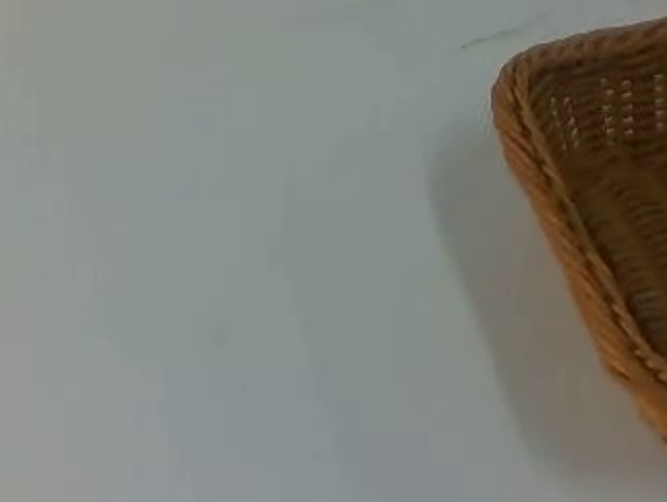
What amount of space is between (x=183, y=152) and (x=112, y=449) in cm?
16.7

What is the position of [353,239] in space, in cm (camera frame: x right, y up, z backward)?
(0.9, 0.5, -55.5)

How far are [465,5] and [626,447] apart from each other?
0.280m

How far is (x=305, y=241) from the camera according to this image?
21.89 inches

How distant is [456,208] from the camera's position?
0.564 metres

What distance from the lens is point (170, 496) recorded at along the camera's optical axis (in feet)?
1.551

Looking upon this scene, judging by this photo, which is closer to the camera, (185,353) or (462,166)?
(185,353)

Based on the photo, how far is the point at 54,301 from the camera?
0.542m

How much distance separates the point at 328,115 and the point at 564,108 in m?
0.124

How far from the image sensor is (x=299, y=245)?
1.822ft

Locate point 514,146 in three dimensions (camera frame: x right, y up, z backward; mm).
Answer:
(71, 41, -499)

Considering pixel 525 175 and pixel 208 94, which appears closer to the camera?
pixel 525 175

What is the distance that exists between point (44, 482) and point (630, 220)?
10.31 inches

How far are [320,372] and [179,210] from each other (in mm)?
114

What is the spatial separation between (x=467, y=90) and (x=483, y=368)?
17.0cm

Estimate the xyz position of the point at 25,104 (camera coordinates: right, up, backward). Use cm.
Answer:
(-15.1, 7.1, -63.2)

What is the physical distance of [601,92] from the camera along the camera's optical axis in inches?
21.38

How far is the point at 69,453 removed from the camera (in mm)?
489

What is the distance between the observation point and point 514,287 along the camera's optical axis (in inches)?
20.88

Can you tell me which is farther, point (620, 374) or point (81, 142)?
point (81, 142)

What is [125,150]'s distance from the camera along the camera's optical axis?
60.5 centimetres

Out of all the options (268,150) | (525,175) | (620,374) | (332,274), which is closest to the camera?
(620,374)

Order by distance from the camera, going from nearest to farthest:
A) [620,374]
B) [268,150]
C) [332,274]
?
[620,374], [332,274], [268,150]
